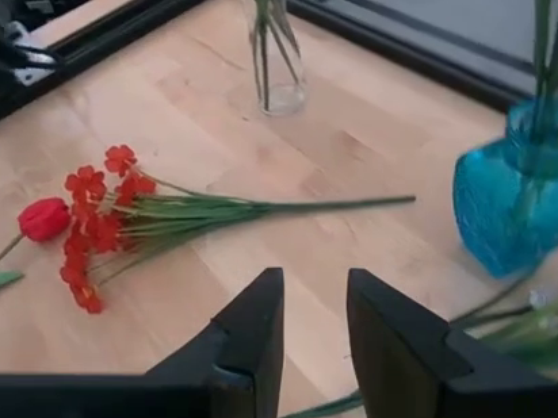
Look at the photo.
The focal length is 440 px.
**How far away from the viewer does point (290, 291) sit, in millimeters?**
Close to 342 millimeters.

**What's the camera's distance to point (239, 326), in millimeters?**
Looks like 72 millimeters.

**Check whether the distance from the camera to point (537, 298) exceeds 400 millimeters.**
No

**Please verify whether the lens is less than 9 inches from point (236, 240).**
No

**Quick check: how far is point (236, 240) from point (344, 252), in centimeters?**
That's roughly 9.4 centimeters.

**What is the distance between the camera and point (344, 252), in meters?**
About 0.356 meters from the camera.

